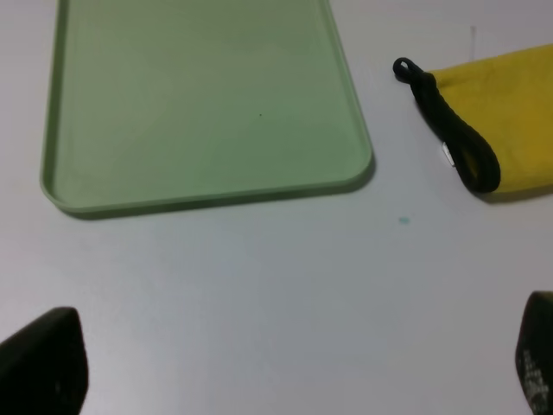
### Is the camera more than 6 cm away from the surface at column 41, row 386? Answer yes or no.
yes

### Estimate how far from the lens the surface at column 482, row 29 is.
54.4 cm

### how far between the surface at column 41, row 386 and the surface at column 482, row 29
55.5 cm

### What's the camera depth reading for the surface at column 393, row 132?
46.7 cm

